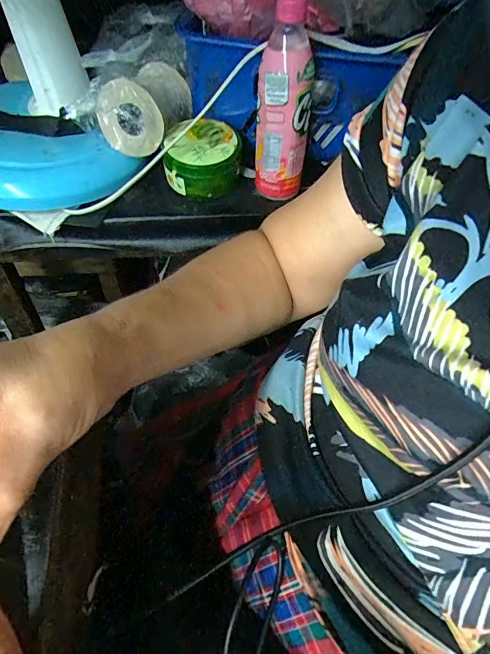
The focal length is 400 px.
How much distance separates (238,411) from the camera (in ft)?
1.154

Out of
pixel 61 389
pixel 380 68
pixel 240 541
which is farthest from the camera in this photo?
pixel 380 68

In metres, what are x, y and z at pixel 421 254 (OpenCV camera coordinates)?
(0.085, -0.035, 0.190)

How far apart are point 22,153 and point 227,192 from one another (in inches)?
10.25

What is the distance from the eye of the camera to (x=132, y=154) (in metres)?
0.525

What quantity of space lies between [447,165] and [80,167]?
1.480 ft

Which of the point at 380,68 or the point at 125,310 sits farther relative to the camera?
the point at 380,68

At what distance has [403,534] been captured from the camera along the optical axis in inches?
8.07

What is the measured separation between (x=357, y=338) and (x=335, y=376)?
0.032 meters

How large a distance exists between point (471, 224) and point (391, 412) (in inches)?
3.92

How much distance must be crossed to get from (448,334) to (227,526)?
217mm

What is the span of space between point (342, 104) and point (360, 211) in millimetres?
337

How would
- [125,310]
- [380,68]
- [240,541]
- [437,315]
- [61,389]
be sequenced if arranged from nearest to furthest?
1. [61,389]
2. [437,315]
3. [125,310]
4. [240,541]
5. [380,68]

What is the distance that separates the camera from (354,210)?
25.1 centimetres

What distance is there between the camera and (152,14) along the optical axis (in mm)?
550

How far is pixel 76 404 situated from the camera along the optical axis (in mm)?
166

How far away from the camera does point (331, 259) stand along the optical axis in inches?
11.33

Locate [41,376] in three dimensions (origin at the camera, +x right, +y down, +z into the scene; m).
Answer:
(-0.083, 0.021, 0.161)

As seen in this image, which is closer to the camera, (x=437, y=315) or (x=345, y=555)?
(x=437, y=315)

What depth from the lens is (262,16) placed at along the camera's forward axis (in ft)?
1.605

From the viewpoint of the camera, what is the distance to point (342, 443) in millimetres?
251

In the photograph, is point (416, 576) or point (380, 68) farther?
point (380, 68)

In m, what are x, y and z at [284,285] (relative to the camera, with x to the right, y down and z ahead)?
(0.033, -0.034, 0.328)
